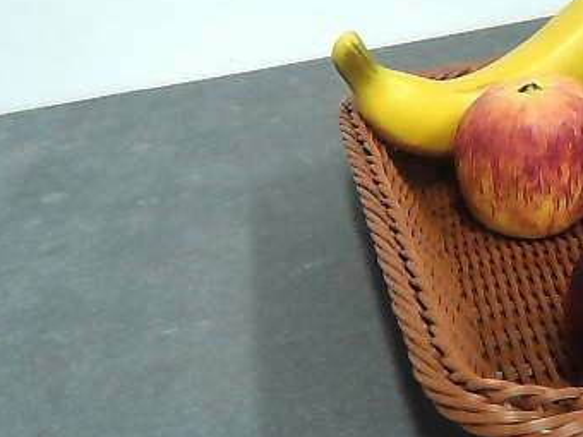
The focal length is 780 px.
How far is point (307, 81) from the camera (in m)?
0.67
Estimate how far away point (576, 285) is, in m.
0.28
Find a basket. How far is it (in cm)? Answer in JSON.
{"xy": [477, 293], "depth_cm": 34.5}
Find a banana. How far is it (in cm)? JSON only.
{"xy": [415, 110], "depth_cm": 39.3}
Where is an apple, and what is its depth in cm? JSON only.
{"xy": [530, 148], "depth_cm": 33.9}
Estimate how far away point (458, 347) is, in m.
0.25
